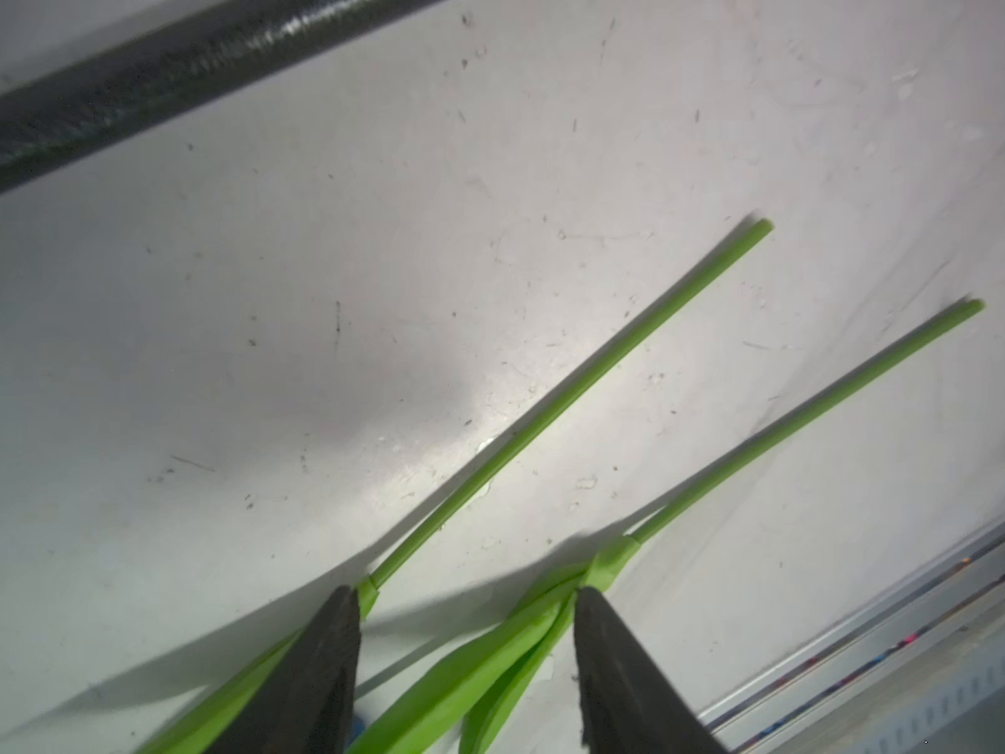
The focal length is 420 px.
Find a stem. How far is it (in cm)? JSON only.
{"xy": [717, 262], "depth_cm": 13.8}
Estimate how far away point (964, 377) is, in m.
0.180
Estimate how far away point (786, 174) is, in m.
0.136
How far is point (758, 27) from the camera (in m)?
0.121
